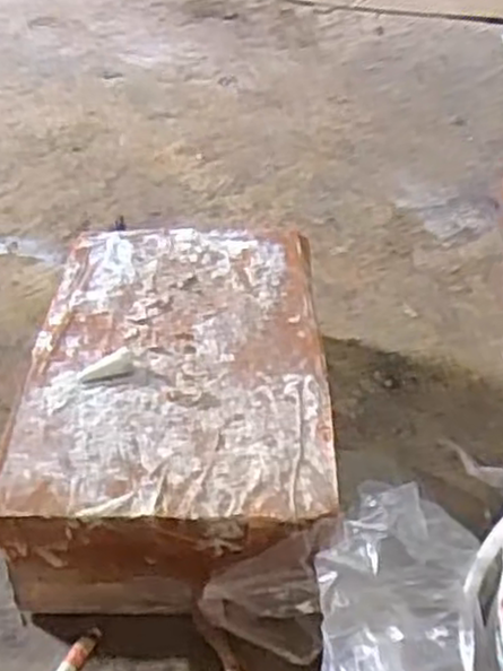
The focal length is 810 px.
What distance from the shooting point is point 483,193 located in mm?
860

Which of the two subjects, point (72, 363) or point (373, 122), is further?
point (373, 122)

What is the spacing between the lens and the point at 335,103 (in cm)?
105.5

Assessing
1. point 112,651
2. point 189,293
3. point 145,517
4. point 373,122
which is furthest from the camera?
point 373,122

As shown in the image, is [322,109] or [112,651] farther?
[322,109]

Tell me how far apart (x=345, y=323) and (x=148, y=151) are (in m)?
0.381

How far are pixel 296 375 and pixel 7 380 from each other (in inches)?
9.73

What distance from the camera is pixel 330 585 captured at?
1.297 feet

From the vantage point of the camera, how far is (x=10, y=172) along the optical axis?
0.896 meters

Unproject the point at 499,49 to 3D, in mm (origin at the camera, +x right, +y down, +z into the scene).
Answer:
(377, -437, 1235)

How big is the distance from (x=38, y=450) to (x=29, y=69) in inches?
33.93

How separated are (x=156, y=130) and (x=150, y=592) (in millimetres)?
670

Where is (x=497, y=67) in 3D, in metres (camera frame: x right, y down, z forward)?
(0.357, -0.390, 1.177)

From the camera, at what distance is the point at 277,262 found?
1.911 ft

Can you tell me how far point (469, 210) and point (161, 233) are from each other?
0.368 m

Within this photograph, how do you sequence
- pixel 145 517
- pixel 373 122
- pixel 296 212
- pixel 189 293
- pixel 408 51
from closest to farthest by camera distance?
pixel 145 517
pixel 189 293
pixel 296 212
pixel 373 122
pixel 408 51

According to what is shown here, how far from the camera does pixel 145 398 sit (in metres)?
0.465

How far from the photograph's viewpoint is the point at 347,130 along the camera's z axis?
3.229ft

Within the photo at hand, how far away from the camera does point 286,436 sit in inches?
17.51

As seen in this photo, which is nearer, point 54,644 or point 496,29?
point 54,644

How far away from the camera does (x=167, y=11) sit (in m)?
1.374

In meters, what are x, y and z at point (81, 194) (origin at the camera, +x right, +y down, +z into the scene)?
(-0.180, -0.149, 0.850)

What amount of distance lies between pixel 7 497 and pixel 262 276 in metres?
0.239
